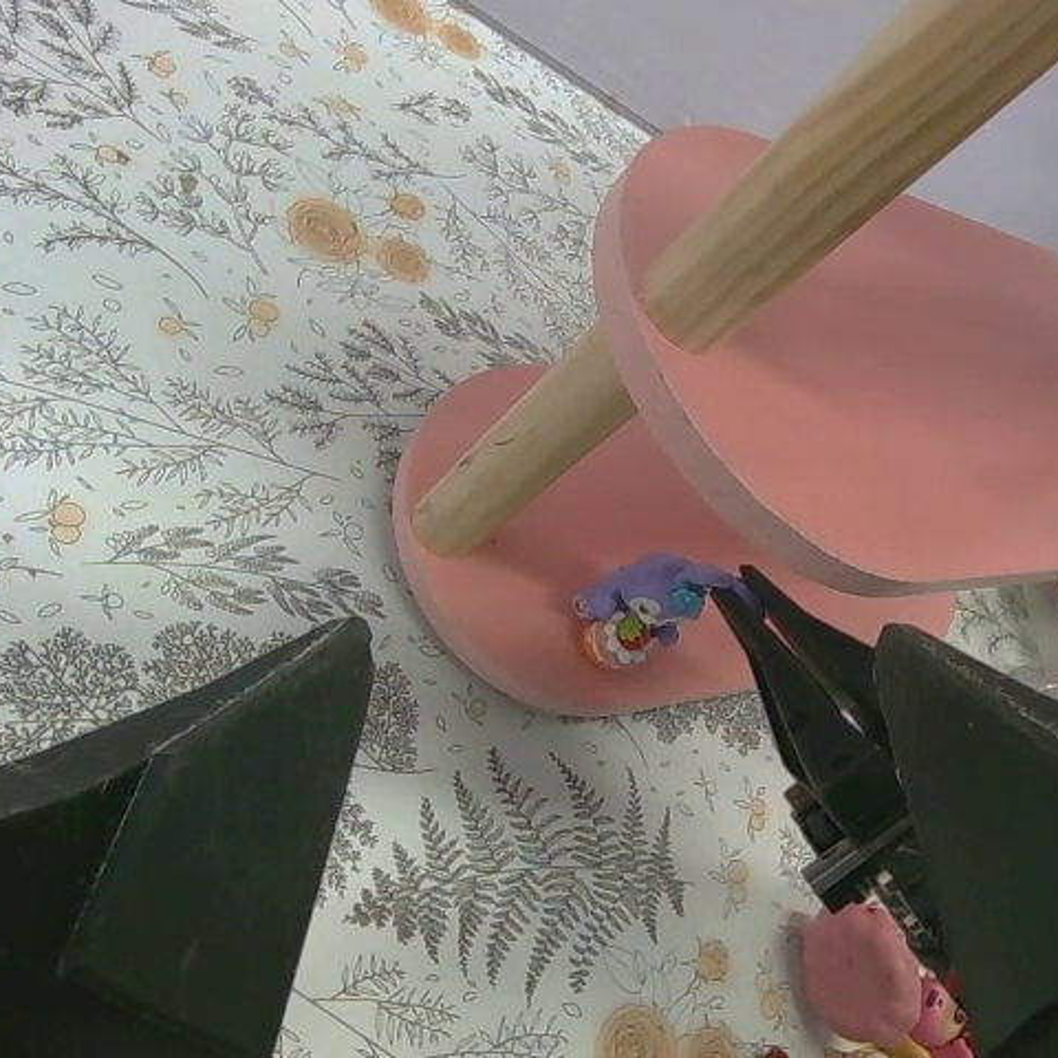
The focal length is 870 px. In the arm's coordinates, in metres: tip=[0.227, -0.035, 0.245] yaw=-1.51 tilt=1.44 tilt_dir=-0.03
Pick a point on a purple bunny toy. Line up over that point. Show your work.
Purple bunny toy: pixel (635, 607)
Where the gripper would land: (258, 847)
Error right in the image ≈ 0.111 m
Error up in the image ≈ 0.099 m
Image right, in the arm's axes = (cos(yaw), sin(yaw)) = (cos(-1.51), sin(-1.51)) = (0.061, -0.998)
Image up, in the arm's axes = (-sin(yaw), cos(yaw)) = (0.998, 0.061)
Move = error right * image right + error up * image up = 0.111 * (0.061, -0.998) + 0.099 * (0.998, 0.061) = (0.106, -0.105) m
Goal = tip + move = (0.227, -0.035) + (0.106, -0.105) = (0.333, -0.140) m
Distance to move = sqrt(0.106^2 + (-0.105)^2) = 0.149 m
Lined up to begin with (within 0.02 m)? 0.149 >= 0.02, so no
